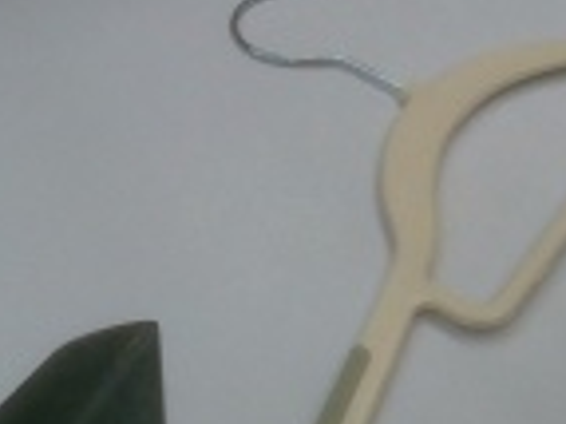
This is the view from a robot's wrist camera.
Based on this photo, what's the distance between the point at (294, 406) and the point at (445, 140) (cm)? I get 11.0 centimetres.
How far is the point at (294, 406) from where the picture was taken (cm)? The camera is 21.2 centimetres from the point at (294, 406).
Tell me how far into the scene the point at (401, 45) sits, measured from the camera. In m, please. That's 0.318 metres.
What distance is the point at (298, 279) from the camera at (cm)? Looks like 24.1 centimetres.
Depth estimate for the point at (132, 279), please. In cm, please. Roughly 24.1 centimetres from the viewpoint.
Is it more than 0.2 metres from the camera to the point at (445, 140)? Yes
